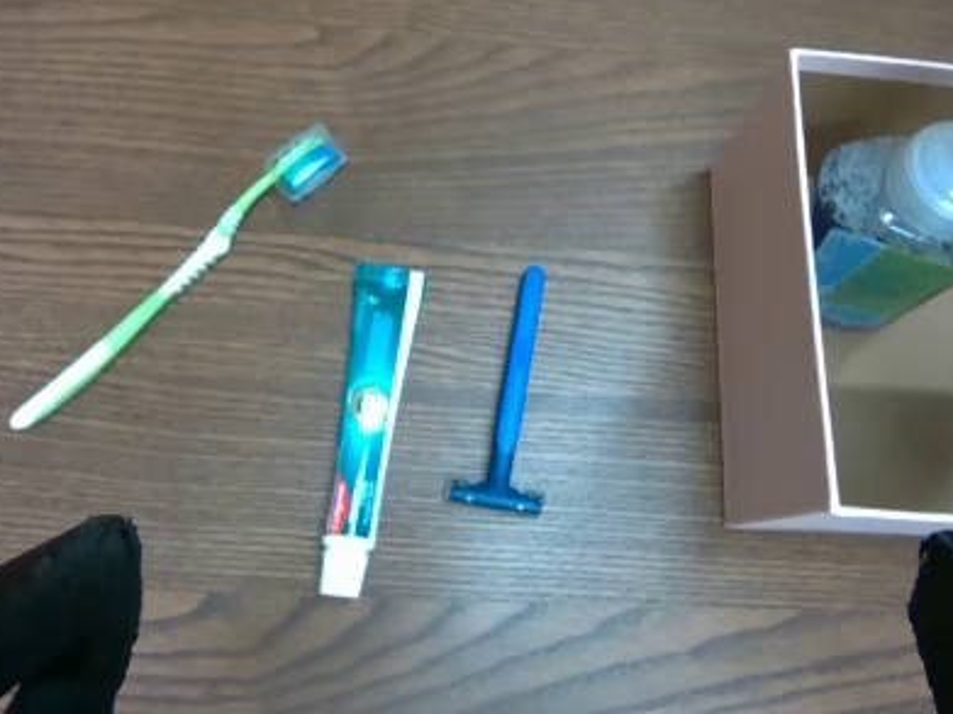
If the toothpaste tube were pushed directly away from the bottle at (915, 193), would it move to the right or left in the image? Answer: Left
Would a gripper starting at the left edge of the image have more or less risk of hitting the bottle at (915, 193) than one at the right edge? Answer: Less
